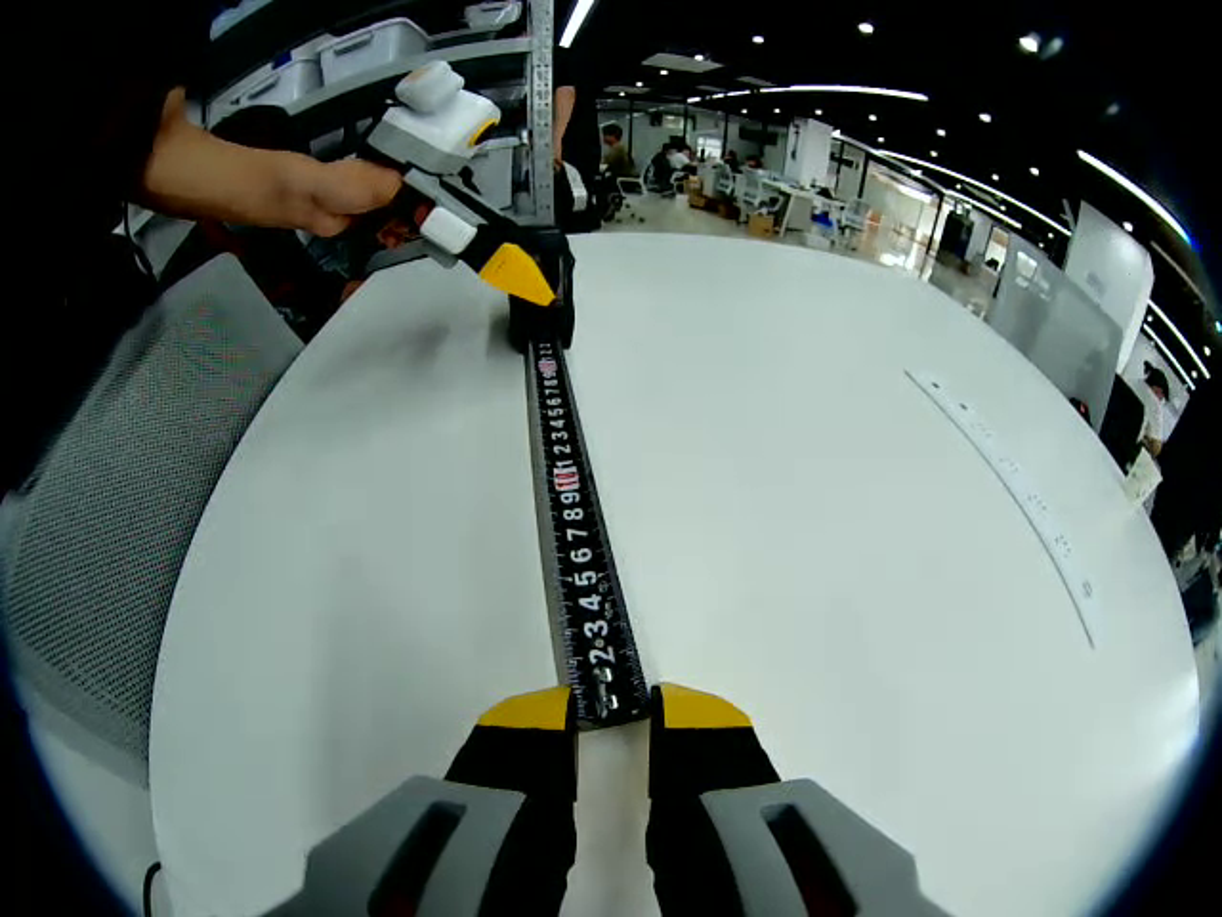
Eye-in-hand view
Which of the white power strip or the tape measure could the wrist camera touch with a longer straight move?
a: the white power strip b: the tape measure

a

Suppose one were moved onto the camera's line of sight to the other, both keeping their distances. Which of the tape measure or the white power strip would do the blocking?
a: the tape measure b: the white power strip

a

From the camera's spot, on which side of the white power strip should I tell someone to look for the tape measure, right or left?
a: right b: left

b

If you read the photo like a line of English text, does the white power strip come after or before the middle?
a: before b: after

b

